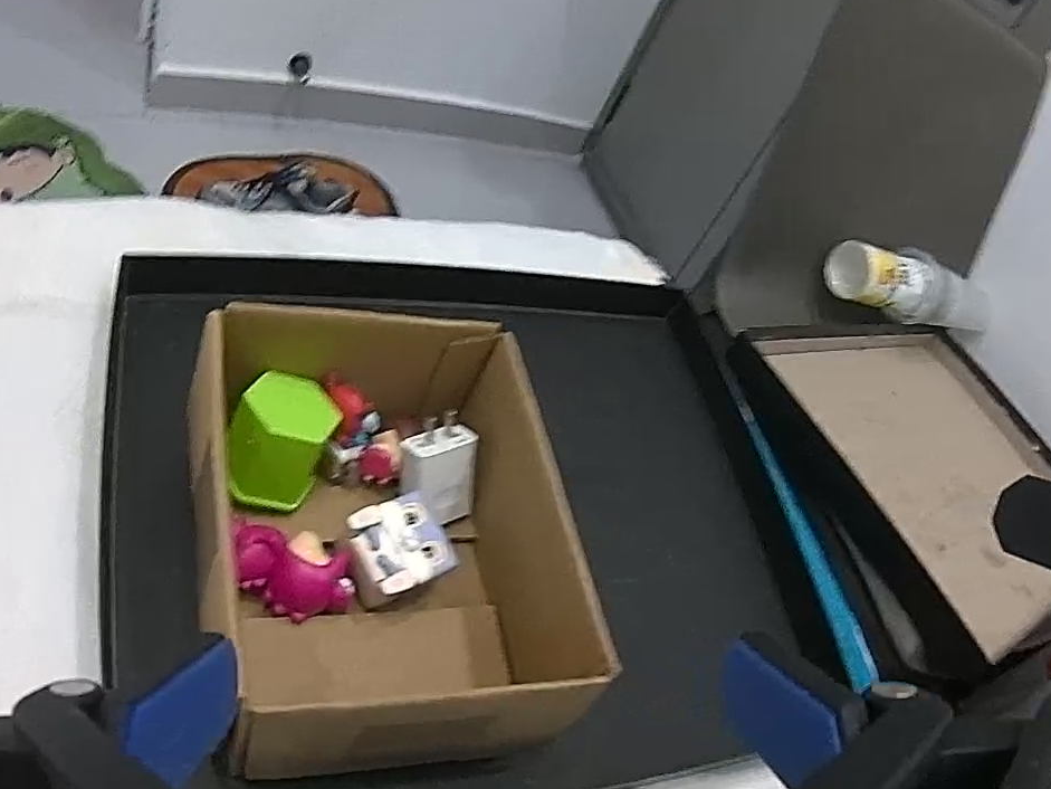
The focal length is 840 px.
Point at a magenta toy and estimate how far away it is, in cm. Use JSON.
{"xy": [305, 585], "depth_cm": 38.6}
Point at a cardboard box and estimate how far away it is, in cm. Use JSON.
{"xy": [497, 655], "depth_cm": 42.0}
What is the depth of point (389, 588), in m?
0.39
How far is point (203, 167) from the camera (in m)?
1.33
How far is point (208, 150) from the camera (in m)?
1.37
